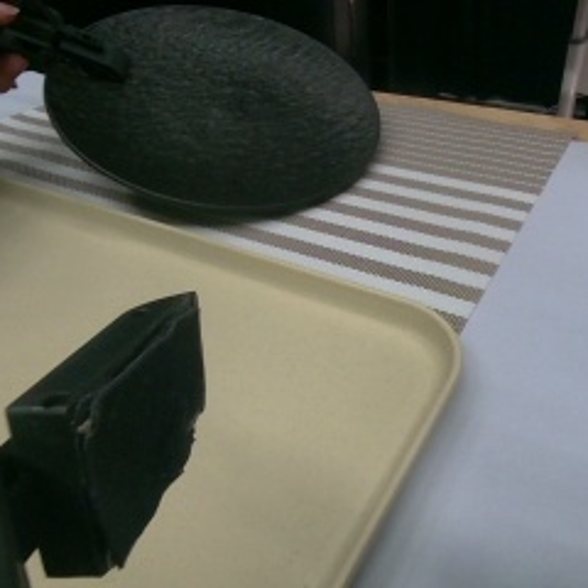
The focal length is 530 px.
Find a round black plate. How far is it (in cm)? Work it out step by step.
Pixel: (233, 128)
Endpoints: (50, 73), (374, 148)
Size in the image = √((374 - 50)² + (148 - 73)²) = 333 px
True size ≈ 20.8 cm
Depth = focal length × true size / size in the image = 530 × 20.8 / 333 = 33.1 cm
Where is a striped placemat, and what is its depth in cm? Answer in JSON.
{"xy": [412, 233], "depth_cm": 29.0}
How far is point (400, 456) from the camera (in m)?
0.175
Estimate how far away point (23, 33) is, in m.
0.316
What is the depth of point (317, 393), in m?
0.201
